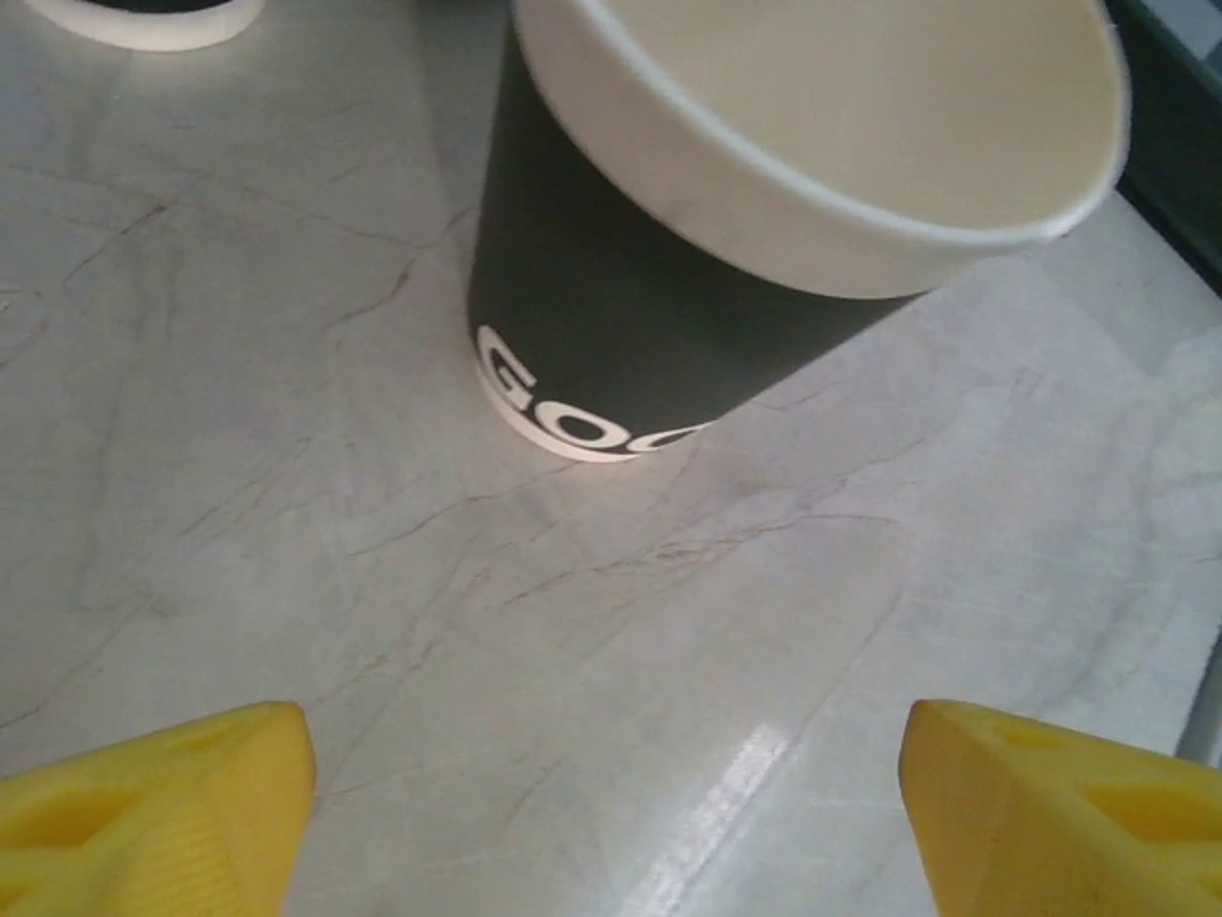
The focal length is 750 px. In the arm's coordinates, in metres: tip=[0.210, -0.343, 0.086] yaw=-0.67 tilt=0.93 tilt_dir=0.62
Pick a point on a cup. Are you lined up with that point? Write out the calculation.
Cup: at (764, 209)
Going straight down, the gripper lands at: (490, 764)
Gap right in the picture ≈ 0.003 m
Gap up in the picture ≈ 0.051 m
Picture right, in the arm's axes = (cos(yaw), sin(yaw)) = (cos(-0.67), sin(-0.67)) = (0.784, -0.621)
Picture up, in the arm's axes = (-sin(yaw), cos(yaw)) = (0.621, 0.784)
Move = gap right × picture right + gap up × picture up = 0.003 × (0.784, -0.621) + 0.051 × (0.621, 0.784) = (0.034, 0.038) m
Target = tip + move = (0.210, -0.343) + (0.034, 0.038) = (0.244, -0.305) m
Length of the move = √(0.034² + 0.038²) = 0.051 m
Lined up (within 0.02 m)? 0.051 ≥ 0.02, so no
